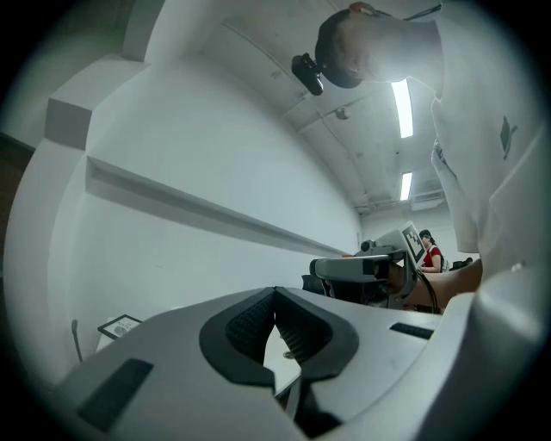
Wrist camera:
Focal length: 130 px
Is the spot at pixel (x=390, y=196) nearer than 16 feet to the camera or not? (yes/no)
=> Yes.
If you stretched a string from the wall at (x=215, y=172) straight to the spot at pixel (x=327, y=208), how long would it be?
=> 5.9 feet.
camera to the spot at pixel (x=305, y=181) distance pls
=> 5.3 feet.
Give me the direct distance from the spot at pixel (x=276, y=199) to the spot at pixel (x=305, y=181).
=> 2.2 feet.
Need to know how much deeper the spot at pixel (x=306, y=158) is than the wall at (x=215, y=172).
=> 3.4 feet.
